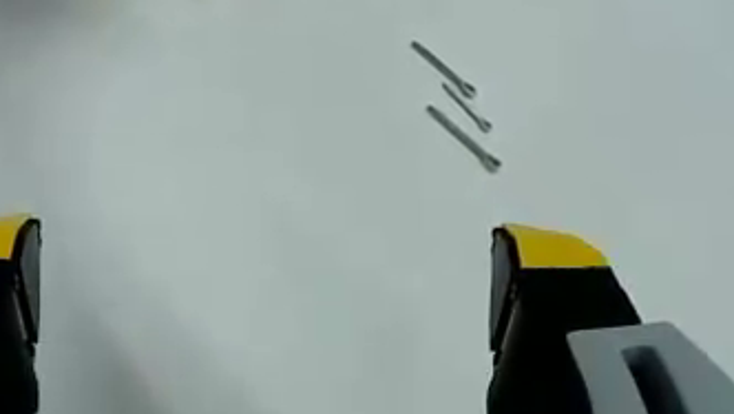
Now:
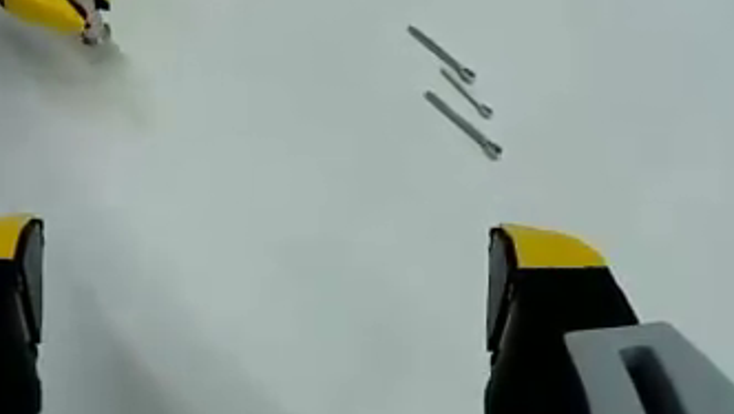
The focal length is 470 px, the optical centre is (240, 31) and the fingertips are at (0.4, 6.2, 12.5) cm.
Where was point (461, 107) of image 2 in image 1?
[461, 121]
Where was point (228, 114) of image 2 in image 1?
[235, 122]
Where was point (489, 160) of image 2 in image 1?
[488, 173]
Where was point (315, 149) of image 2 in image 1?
[320, 159]
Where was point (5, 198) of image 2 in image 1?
[6, 197]
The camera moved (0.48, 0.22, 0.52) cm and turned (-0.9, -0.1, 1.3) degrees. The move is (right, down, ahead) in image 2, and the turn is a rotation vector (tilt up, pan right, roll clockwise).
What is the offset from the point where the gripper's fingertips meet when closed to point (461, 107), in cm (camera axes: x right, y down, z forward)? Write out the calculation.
In image 1: (461, 121)
Lens distortion: too large to triangulate
Depth by eye ≈ 23.0 cm
Right of the camera ≈ 11.9 cm
Down from the camera ≈ 4.1 cm
Offset = (right, down, depth) - fingertips = (11.9, 4.1, 23.0) - (0.4, 6.2, 12.5) = (11.5, -2.1, 10.5) cm
Is that point where the fingertips would close? no
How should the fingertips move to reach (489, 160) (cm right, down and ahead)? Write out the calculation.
In image 1: (488, 173)
Lens distortion: too large to triangulate
Depth by eye ≈ 20.5 cm
Right of the camera ≈ 12.5 cm
Down from the camera ≈ 6.5 cm
Offset = (right, down, depth) - fingertips = (12.5, 6.5, 20.5) - (0.4, 6.2, 12.5) = (12.1, 0.3, 8.0) cm
Is that point where the fingertips would close? no
